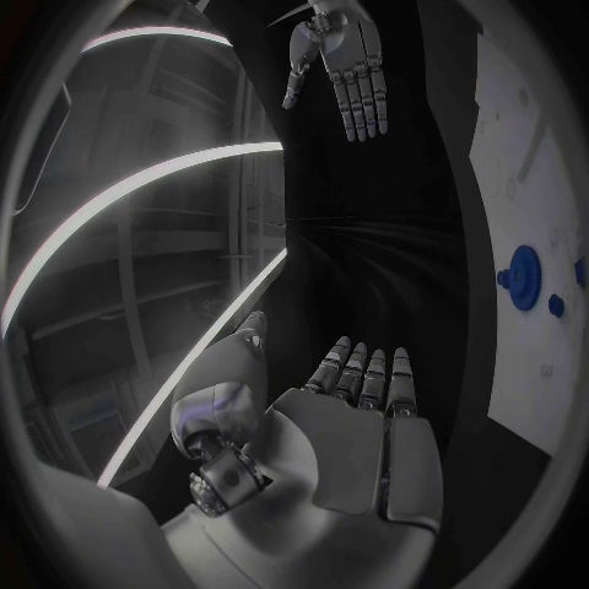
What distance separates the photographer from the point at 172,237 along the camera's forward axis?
59.40 inches

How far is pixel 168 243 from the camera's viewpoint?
148.5 cm
